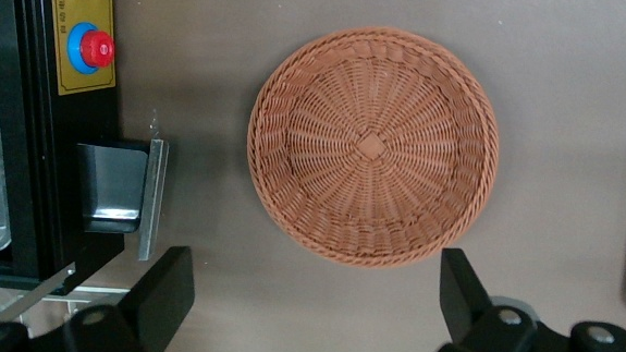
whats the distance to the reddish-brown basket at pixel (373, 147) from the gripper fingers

Approx. 0.369 meters

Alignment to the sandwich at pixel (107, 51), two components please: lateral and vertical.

Not found

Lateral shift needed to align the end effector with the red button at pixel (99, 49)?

Left by 0.272 meters

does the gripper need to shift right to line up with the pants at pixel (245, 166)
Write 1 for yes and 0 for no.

Not in frame

